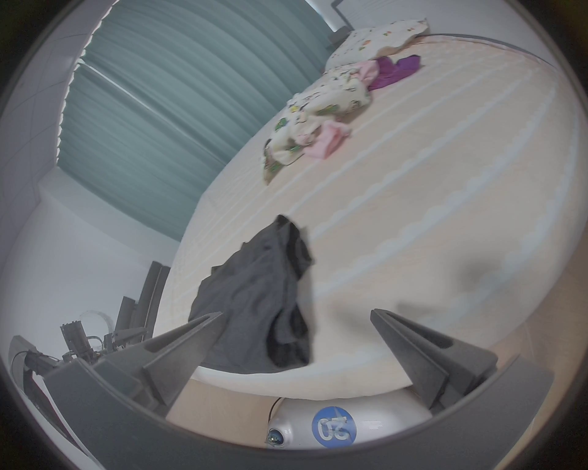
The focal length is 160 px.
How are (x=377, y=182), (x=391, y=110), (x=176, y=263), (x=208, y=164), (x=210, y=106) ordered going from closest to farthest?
(x=377, y=182) → (x=391, y=110) → (x=176, y=263) → (x=210, y=106) → (x=208, y=164)

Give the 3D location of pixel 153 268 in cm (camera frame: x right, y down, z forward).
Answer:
(-200.5, 46.5, 178.7)

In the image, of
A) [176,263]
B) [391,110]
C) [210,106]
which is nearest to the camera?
[391,110]

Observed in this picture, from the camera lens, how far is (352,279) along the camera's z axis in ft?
0.49

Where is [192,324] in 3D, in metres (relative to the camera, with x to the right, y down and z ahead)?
(-0.052, 0.045, 0.066)

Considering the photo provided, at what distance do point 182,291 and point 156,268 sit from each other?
205.9 cm

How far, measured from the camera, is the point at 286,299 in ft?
0.54

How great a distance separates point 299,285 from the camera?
19.0cm

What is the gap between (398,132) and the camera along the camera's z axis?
0.19 m

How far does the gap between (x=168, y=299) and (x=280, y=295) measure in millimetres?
793

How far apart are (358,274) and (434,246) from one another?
0.245 ft

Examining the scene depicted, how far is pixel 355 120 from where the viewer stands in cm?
28.2

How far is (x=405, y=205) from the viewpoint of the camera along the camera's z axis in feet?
0.47

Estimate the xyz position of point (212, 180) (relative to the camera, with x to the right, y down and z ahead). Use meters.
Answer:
(-0.947, -0.641, 1.677)

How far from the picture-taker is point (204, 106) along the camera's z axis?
109.7 cm

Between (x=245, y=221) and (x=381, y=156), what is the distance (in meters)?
0.32

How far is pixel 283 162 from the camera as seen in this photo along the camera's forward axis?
14.44 inches

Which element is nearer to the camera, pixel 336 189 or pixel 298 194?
pixel 336 189

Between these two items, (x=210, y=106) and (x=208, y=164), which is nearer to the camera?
(x=210, y=106)

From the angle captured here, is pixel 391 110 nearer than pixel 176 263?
Yes

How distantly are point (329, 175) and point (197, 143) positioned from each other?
68.00 inches

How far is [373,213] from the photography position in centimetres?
16.8

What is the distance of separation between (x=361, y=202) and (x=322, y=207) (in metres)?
0.06
